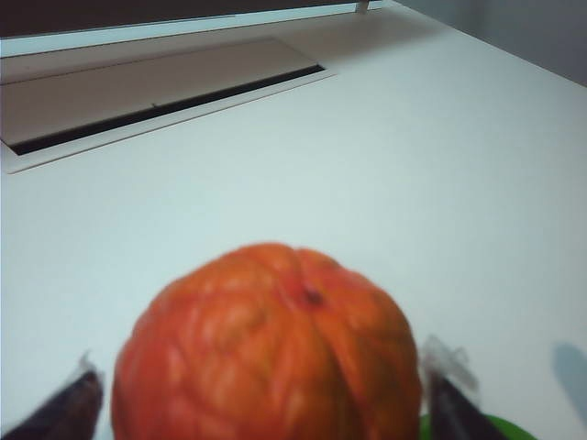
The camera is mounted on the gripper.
**Determine how far the end effector tips are from the fruit near (x=276, y=344). Answer in inches. Format: JSON**
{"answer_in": 1.0}

